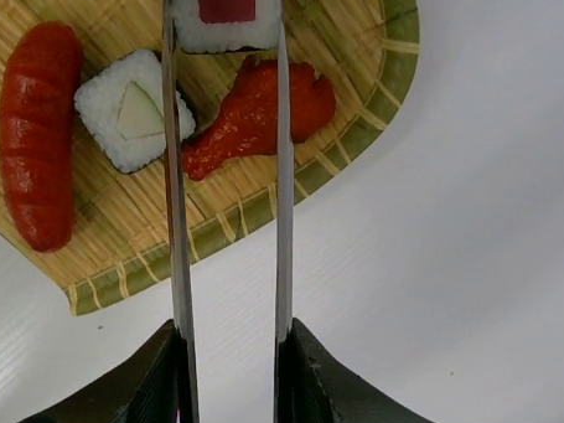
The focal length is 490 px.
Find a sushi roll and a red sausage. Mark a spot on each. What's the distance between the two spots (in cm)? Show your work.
Sushi roll: pixel (119, 103), depth ~ 19.7 cm
Red sausage: pixel (42, 68), depth ~ 18.5 cm
Gap in the image plane ~ 2.8 cm
Depth gap = 19.7 - 18.5 = 1.2 cm
Total distance = sqrt(gap in the image plane**2 + depth gap**2) = sqrt(2.8**2 + 1.2**2) = 3.0 cm
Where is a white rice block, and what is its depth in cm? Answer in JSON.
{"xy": [197, 37], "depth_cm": 17.6}
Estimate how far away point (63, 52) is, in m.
0.189
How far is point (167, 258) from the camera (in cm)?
23.2
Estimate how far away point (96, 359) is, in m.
0.297
